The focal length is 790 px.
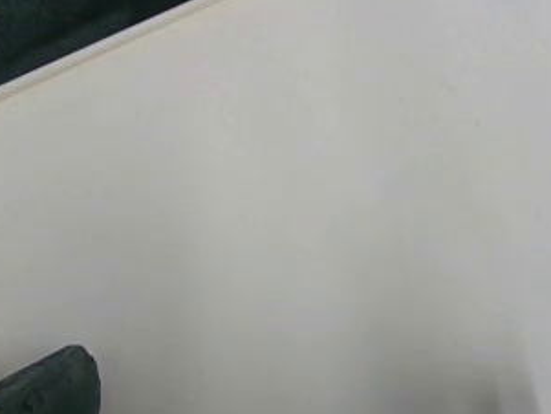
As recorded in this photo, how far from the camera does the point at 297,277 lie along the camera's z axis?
0.177 meters

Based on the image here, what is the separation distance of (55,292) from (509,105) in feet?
0.393

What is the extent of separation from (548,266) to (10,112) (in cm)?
13.2

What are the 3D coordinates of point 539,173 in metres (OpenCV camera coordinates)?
(0.066, -0.008, 0.194)

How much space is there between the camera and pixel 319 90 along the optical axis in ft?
0.660

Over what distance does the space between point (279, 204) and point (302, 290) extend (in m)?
0.022

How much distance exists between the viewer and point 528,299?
0.585 feet

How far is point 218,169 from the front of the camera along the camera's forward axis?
0.619ft

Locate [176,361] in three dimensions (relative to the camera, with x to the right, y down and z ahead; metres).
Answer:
(-0.020, 0.033, 0.166)

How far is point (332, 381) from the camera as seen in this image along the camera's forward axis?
166 mm

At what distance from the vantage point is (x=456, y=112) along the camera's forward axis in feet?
0.659

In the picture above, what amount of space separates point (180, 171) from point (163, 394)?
0.174 feet

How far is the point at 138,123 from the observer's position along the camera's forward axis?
0.194 meters

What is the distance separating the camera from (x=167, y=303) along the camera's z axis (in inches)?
6.79

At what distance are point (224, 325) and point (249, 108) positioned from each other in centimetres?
5.6

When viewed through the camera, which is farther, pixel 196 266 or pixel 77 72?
pixel 77 72

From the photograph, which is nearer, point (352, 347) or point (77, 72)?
point (352, 347)

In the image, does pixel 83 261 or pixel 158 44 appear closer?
pixel 83 261

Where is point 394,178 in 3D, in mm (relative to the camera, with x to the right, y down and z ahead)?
(29, -7, 191)

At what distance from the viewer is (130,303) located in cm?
17.2

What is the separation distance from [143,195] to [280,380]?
53mm
